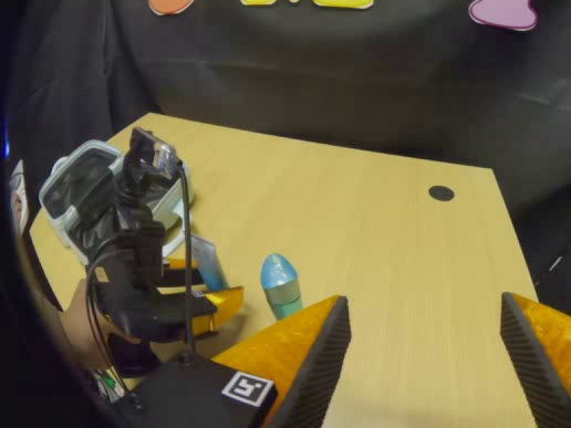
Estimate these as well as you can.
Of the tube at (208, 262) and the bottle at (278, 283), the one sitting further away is the tube.
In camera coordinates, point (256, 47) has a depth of 77 centimetres.
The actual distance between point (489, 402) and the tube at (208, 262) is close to 38 centimetres.
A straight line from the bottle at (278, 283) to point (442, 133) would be 63 centimetres long.
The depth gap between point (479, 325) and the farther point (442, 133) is 33 centimetres.
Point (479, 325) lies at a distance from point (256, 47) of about 81 centimetres.
